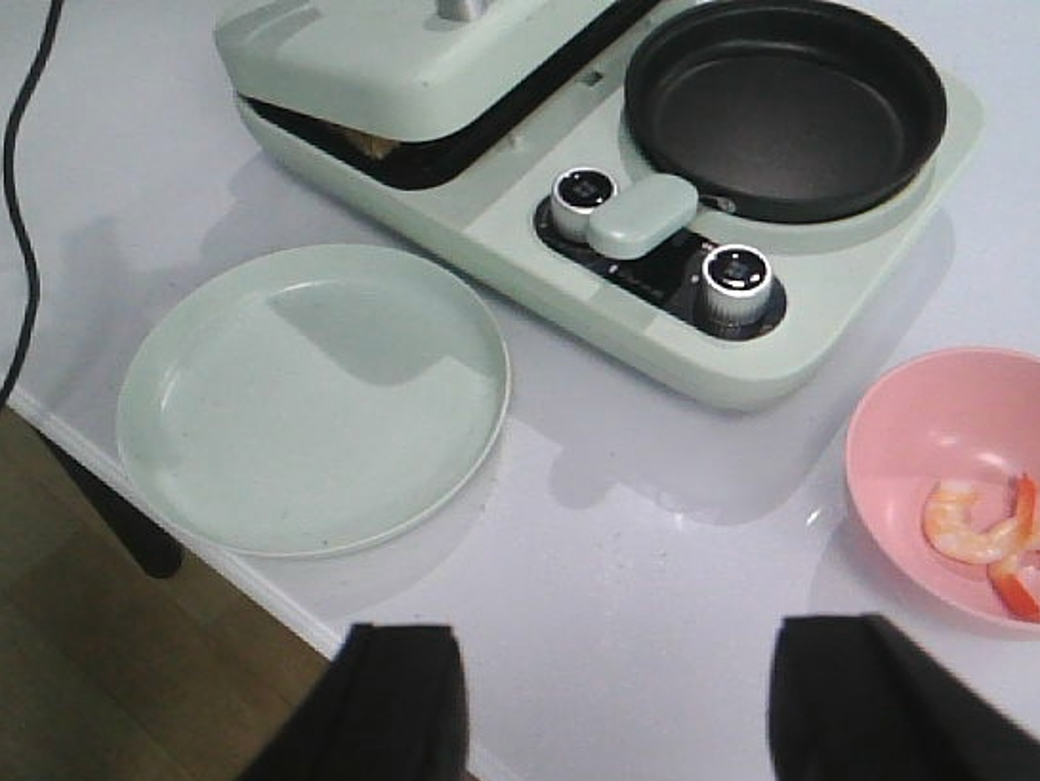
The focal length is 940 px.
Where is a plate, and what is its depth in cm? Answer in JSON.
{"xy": [313, 401], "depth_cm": 46.7}
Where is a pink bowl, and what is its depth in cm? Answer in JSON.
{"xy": [979, 415], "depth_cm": 43.4}
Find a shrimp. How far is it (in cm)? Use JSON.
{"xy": [951, 533], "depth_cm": 41.9}
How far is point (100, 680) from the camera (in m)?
1.196
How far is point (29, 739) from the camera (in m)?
1.158
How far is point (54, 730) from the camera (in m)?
1.165
